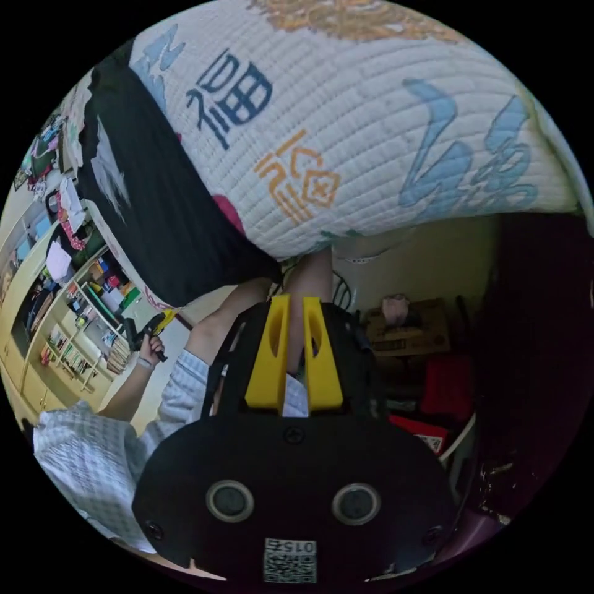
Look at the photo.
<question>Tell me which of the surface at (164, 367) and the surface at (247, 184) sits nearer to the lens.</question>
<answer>The surface at (247, 184)</answer>
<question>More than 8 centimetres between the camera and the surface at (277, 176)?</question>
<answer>Yes</answer>
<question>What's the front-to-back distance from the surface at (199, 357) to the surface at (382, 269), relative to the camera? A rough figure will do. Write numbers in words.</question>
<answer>Twenty-six centimetres</answer>
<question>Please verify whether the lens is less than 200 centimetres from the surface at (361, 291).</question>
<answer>Yes</answer>
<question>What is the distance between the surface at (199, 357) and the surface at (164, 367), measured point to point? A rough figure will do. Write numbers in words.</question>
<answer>Two hundred fifty-seven centimetres</answer>
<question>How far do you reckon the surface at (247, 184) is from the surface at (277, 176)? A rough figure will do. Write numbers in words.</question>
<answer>Three centimetres</answer>
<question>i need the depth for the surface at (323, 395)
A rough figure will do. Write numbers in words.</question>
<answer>Six centimetres</answer>
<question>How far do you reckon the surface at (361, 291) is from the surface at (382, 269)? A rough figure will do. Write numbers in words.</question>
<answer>Fifteen centimetres</answer>
